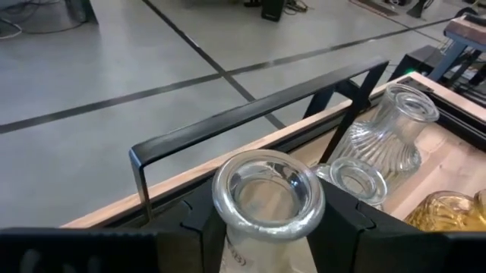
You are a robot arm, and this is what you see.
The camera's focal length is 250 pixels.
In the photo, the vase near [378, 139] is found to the right of the gripper.
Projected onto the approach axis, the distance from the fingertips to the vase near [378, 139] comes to 7.2 cm.
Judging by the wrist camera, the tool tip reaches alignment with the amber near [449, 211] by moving down.
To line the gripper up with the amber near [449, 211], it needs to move 12.2 cm right.
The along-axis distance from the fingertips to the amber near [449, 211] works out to 3.5 cm.
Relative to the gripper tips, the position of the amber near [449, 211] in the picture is lower.
